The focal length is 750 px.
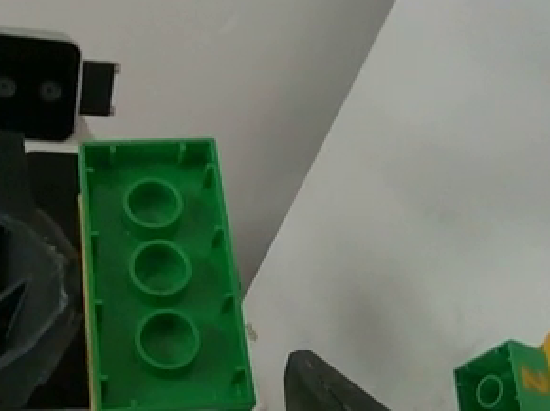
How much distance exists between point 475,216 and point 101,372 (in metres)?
0.34

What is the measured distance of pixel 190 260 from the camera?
0.530 ft

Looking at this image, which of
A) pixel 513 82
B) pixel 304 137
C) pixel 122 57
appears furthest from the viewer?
pixel 304 137

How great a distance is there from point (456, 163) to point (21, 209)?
32.9cm

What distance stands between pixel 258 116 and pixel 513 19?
27.9cm

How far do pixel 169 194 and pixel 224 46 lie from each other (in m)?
0.53

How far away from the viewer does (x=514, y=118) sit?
457 millimetres

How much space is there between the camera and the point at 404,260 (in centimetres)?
49.8

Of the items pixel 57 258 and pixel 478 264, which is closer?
pixel 57 258

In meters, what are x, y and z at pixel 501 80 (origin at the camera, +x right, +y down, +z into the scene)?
(0.133, -0.074, 0.479)

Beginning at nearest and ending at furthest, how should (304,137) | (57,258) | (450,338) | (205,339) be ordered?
(205,339), (57,258), (450,338), (304,137)

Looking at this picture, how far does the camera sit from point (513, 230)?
425 millimetres

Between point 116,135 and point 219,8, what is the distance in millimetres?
142

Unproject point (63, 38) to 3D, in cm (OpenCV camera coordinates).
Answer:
(-8.4, -6.7, 29.6)

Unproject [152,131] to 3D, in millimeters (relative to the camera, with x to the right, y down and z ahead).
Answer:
(-113, -68, 687)

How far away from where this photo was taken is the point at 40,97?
0.30 m

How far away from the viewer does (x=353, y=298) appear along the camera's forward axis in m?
0.54

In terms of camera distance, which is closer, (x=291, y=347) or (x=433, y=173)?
(x=433, y=173)

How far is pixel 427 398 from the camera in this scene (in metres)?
0.43

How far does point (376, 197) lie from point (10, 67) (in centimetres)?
32.3

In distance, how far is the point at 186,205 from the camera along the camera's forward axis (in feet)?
0.55

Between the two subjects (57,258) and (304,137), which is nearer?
(57,258)

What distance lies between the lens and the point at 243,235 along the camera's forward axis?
0.76 m
